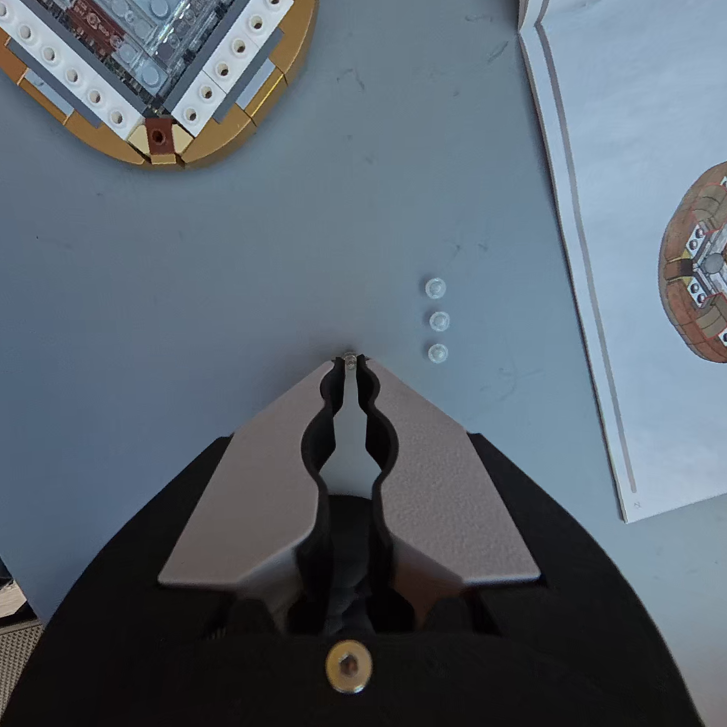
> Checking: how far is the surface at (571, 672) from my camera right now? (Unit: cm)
4.7 centimetres.
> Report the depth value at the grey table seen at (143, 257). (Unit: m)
The depth is 0.151 metres.
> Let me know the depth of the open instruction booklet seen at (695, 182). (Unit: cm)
Close to 15.0 centimetres.
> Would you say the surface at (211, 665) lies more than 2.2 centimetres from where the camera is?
yep
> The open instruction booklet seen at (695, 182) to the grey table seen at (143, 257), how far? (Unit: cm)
It's about 20.6 centimetres.
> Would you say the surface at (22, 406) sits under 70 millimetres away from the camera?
nope
